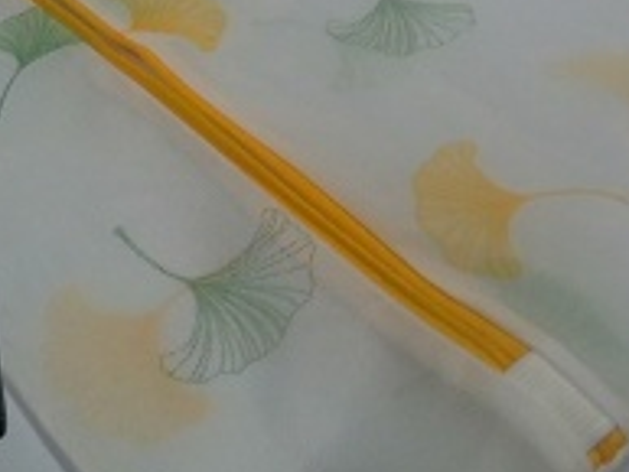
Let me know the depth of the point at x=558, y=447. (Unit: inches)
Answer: Around 6.5 inches
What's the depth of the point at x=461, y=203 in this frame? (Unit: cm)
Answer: Around 21.3 centimeters
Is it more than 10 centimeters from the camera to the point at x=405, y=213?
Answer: Yep
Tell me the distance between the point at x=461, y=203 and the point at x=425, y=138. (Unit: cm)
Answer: Around 2.9 centimeters
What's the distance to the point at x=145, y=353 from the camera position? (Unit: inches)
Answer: Around 7.2 inches
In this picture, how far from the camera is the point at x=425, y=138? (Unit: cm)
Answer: Around 23.1 centimeters
